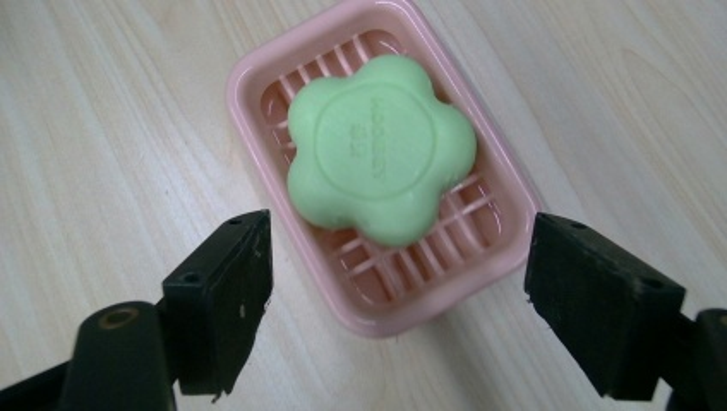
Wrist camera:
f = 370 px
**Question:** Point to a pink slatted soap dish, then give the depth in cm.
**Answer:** column 258, row 81, 15.0cm

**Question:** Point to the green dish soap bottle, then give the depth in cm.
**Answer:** I can't answer that: there isn't a green dish soap bottle in the photo.

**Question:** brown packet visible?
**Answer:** no

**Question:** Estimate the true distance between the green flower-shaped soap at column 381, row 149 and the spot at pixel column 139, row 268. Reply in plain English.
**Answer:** Somewhere around 13.3cm.

